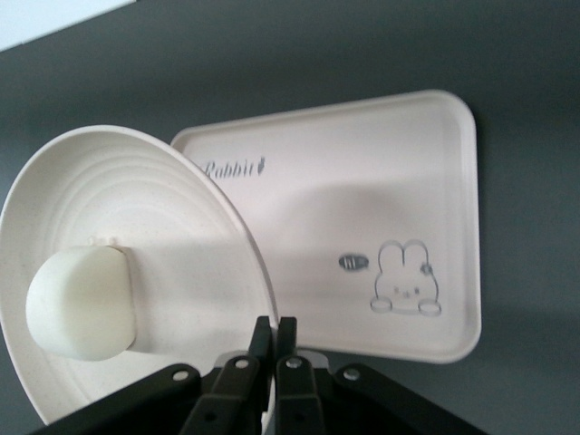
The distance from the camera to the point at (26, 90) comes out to 48.2cm.
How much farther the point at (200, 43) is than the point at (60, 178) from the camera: 18.8cm.
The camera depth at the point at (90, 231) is 19.0cm.
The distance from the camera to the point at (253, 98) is 34.9cm.
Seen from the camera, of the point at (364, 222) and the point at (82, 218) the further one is the point at (364, 222).
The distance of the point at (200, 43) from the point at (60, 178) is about 25.1cm.
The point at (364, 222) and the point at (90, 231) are 21.3cm apart.
